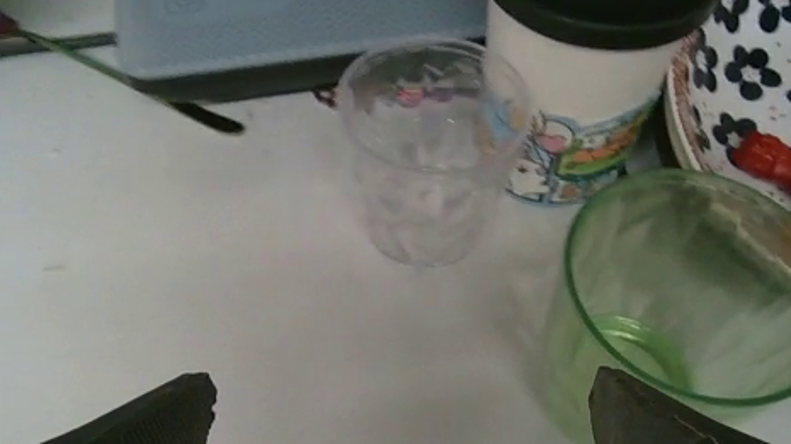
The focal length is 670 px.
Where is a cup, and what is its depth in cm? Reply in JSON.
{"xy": [436, 114], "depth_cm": 30.0}
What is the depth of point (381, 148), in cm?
29.9
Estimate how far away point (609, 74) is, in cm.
24.6
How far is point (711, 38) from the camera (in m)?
0.300
